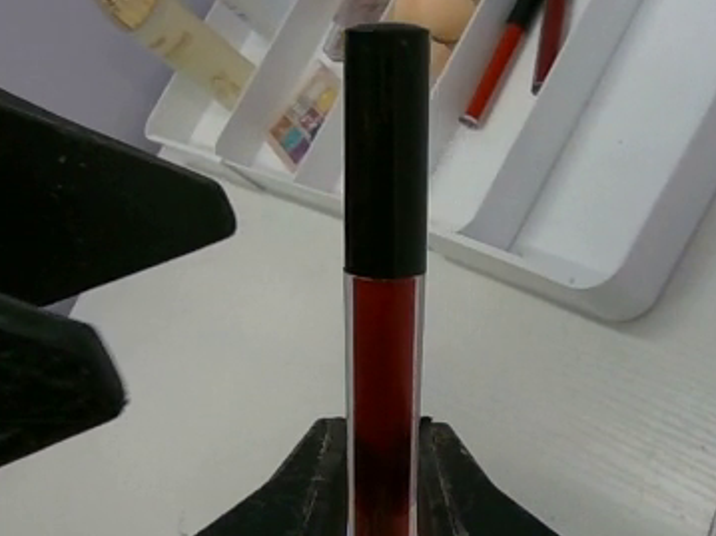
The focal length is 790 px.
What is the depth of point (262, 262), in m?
0.555
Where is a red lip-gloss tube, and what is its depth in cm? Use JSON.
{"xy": [385, 56], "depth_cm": 11.3}
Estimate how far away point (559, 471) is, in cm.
36.0
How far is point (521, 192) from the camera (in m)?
0.414
